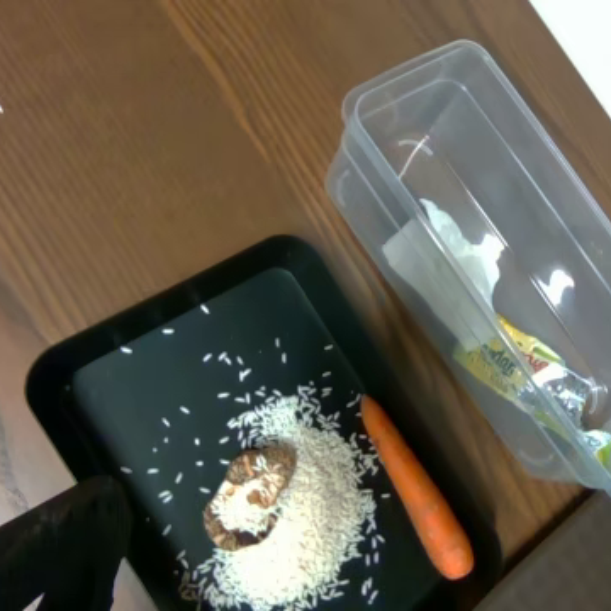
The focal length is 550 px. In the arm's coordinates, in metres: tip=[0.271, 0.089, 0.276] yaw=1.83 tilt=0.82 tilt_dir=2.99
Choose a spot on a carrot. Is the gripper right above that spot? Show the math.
Carrot: at (440, 532)
Where the gripper would land: (209, 474)
Offset right in the picture: about 0.147 m
Offset up in the picture: about -0.037 m
Picture right, in the arm's axes = (cos(yaw), sin(yaw)) = (cos(1.83), sin(1.83)) = (-0.256, 0.967)
Picture up, in the arm's axes = (-sin(yaw), cos(yaw)) = (-0.967, -0.256)
Move = offset right * picture right + offset up * picture up = 0.147 * (-0.256, 0.967) + (-0.037) * (-0.967, -0.256) = (-0.002, 0.152) m
New position = tip + move = (0.271, 0.089) + (-0.002, 0.152) = (0.269, 0.241) m
Distance to move = sqrt((-0.002)^2 + 0.152^2) = 0.152 m
Lined up (within 0.02 m)? 0.152 >= 0.02, so no
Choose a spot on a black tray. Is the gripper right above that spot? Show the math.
Black tray: at (104, 391)
Where the gripper would land: (209, 474)
Offset right in the picture: about -0.068 m
Offset up in the picture: about 0.049 m
Picture right, in the arm's axes = (cos(yaw), sin(yaw)) = (cos(1.83), sin(1.83)) = (-0.256, 0.967)
Picture up, in the arm's axes = (-sin(yaw), cos(yaw)) = (-0.967, -0.256)
Move = offset right * picture right + offset up * picture up = -0.068 * (-0.256, 0.967) + 0.049 * (-0.967, -0.256) = (-0.030, -0.078) m
New position = tip + move = (0.271, 0.089) + (-0.030, -0.078) = (0.241, 0.011) m
Distance to move = sqrt((-0.030)^2 + (-0.078)^2) = 0.084 m
Lined up (within 0.02 m)? 0.084 >= 0.02, so no
